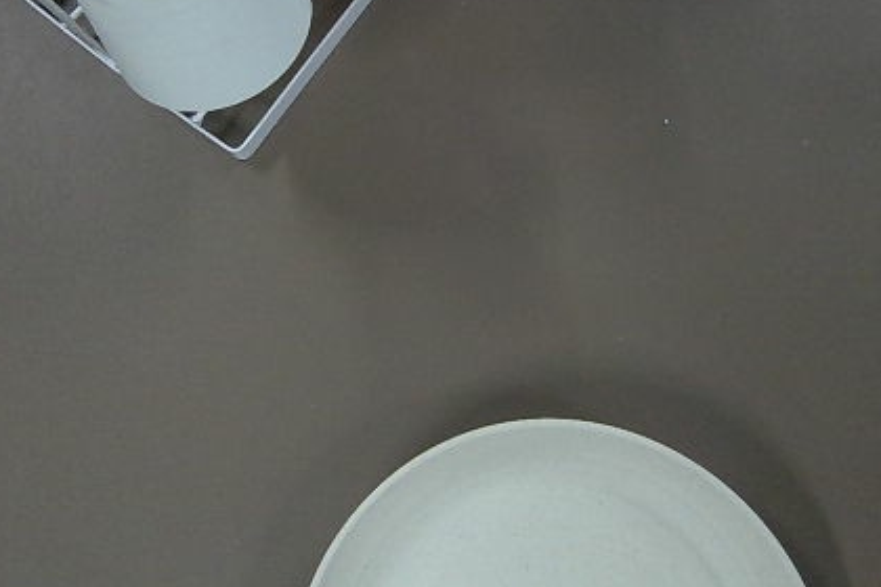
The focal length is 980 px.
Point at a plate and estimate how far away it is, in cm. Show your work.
Position in the image: (563, 558)
Opposite edges: (330, 546), (781, 546)
Size in pixels = 781 - 330 = 451 px
Physical size ~ 17.1 cm
Distance = focal length * physical size / size in pixels = 980 * 17.1 / 451 = 37.2 cm
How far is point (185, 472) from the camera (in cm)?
40.7
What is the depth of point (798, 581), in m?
0.365
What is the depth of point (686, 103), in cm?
43.1
